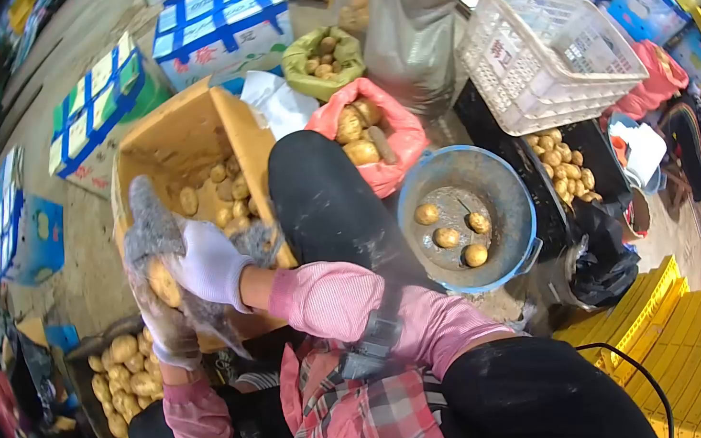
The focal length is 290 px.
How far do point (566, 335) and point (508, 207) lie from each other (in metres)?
0.446

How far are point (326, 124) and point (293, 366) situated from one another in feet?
1.749

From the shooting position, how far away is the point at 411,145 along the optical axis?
64.9 centimetres

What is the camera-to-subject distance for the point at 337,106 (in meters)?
0.708

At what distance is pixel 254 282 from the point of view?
28.2 centimetres

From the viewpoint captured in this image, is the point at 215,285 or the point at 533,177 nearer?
the point at 215,285

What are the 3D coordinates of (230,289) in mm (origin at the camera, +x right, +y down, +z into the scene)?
(-122, 69, 273)

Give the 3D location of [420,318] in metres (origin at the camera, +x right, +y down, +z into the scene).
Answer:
(0.068, 0.100, 0.277)

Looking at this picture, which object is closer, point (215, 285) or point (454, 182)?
point (215, 285)

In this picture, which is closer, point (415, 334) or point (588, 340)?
point (415, 334)

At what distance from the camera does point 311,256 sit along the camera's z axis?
1.417 feet

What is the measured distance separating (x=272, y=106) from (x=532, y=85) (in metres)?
0.746

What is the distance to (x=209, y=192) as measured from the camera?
2.910 feet

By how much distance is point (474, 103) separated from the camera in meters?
0.852

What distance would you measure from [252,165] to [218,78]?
0.551 m

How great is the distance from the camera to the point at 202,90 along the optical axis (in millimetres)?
565

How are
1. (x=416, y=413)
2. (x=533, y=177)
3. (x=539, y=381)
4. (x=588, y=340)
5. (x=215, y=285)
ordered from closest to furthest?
1. (x=539, y=381)
2. (x=416, y=413)
3. (x=215, y=285)
4. (x=588, y=340)
5. (x=533, y=177)

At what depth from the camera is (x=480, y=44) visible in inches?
24.60

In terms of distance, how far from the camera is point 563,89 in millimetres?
473

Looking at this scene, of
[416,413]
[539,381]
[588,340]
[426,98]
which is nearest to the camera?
[539,381]

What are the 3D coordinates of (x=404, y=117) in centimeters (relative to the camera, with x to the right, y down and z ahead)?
(12.3, -24.2, 66.0)

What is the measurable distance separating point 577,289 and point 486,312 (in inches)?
12.05

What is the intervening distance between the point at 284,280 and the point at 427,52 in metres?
0.637
